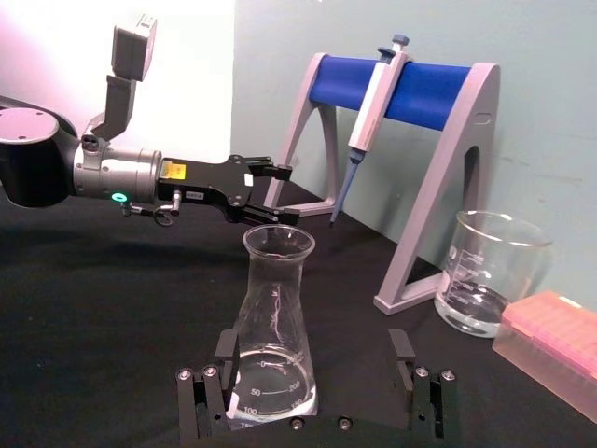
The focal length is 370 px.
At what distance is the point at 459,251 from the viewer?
39.0 centimetres

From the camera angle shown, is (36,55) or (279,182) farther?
(36,55)

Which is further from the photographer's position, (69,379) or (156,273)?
(156,273)

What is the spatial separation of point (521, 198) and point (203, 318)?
0.386 meters

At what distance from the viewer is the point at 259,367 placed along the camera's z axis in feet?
0.783

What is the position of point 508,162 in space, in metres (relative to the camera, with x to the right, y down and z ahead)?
(0.254, -0.073, 0.436)

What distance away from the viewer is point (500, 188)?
44.9cm

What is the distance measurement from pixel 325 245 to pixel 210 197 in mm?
234

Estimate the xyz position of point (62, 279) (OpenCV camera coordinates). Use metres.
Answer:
(-0.265, 0.063, 0.412)

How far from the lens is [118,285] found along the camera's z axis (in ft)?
1.359

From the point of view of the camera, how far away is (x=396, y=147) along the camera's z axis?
1.904 ft

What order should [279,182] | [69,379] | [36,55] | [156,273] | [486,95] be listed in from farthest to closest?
[36,55], [279,182], [156,273], [486,95], [69,379]

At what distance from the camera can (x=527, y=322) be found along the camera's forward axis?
348 millimetres

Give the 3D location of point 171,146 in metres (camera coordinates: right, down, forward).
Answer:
(-0.367, -0.229, 1.075)

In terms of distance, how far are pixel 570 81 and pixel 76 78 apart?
3.313ft

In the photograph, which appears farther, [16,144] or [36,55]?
[36,55]

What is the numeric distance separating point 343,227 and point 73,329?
428mm

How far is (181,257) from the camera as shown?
0.485 metres

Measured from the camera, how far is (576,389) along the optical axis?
316mm

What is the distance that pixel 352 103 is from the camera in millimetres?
497

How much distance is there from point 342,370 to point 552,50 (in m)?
0.391

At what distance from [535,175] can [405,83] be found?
0.597 feet

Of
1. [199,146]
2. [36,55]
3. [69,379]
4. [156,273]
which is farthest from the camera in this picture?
[199,146]
